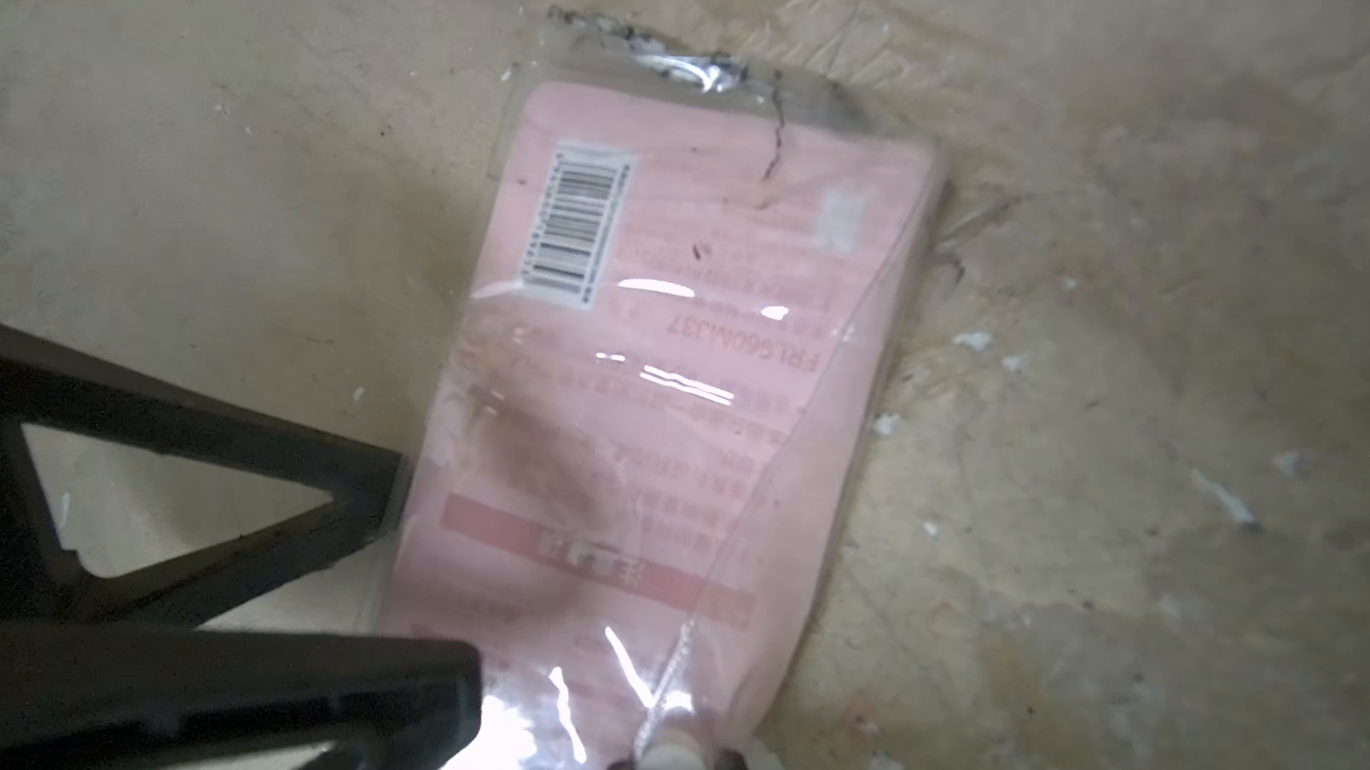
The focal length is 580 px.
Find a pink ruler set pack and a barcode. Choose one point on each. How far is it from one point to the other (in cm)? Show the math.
Pink ruler set pack: pixel (697, 266), depth ≈ 10.2 cm
Barcode: pixel (566, 248), depth ≈ 10.7 cm
Offset across the image ≈ 2.5 cm
Depth offset = 10.7 - 10.2 = 0.5 cm
Straight-line distance = √(offset across the image² + depth offset²) = √(2.5² + 0.5²) = 2.5 cm
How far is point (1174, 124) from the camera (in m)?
0.092
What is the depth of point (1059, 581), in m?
0.091
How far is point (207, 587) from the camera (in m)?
0.112
